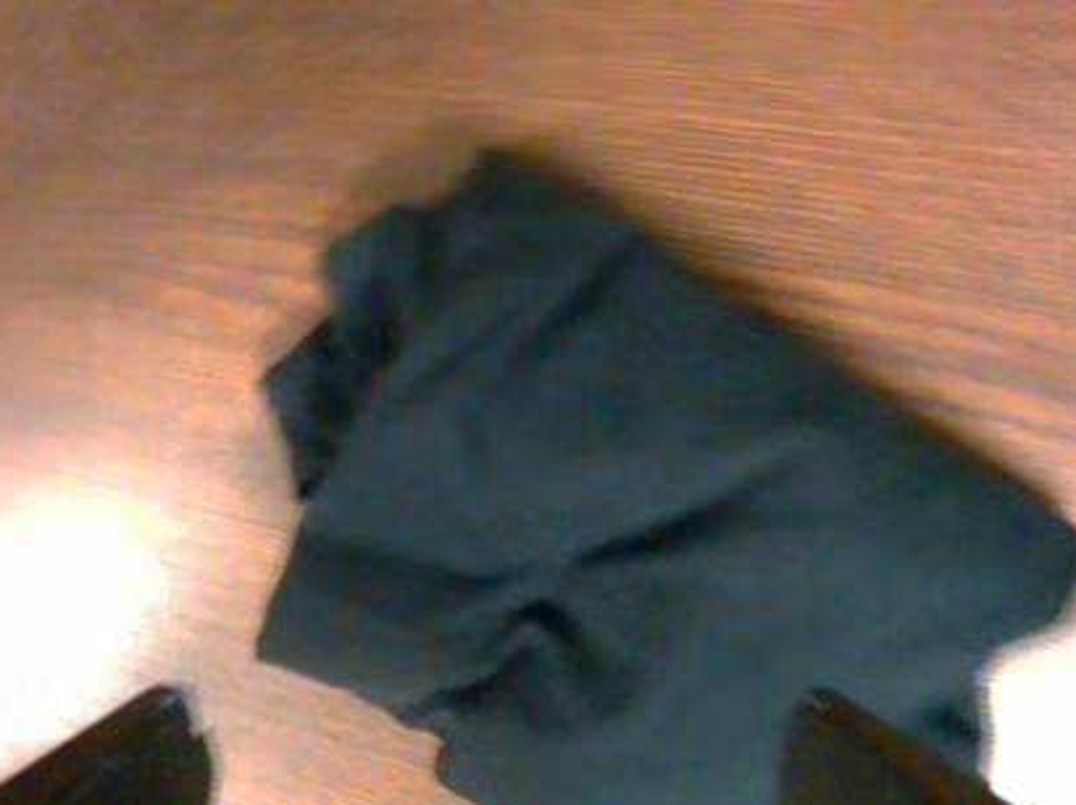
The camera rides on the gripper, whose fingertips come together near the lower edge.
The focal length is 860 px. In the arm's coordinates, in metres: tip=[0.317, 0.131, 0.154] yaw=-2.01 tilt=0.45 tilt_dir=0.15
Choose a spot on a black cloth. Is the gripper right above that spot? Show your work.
Black cloth: at (640, 530)
Where the gripper would land: (622, 579)
Offset right in the picture ≈ 0.004 m
Offset up in the picture ≈ 0.013 m
Picture right, in the arm's axes = (cos(yaw), sin(yaw)) = (cos(-2.01), sin(-2.01)) = (-0.425, -0.905)
Picture up, in the arm's axes = (-sin(yaw), cos(yaw)) = (0.905, -0.425)
Move = offset right · picture right + offset up · picture up = 0.004 · (-0.425, -0.905) + 0.013 · (0.905, -0.425) = (0.010, -0.009) m
New position = tip + move = (0.317, 0.131) + (0.010, -0.009) = (0.327, 0.122) m
Distance to move = √(0.010² + (-0.009)²) = 0.013 m
Lined up (within 0.02 m)? 0.013 < 0.02, so yes
